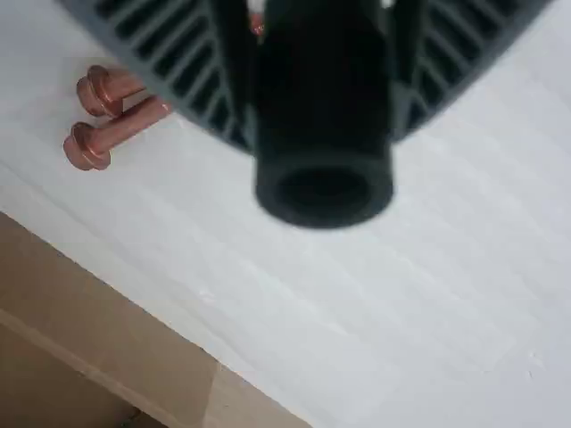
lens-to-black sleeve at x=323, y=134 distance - 0.076 m
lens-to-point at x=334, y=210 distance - 0.088 m
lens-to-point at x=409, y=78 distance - 0.079 m
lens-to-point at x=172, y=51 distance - 0.073 m
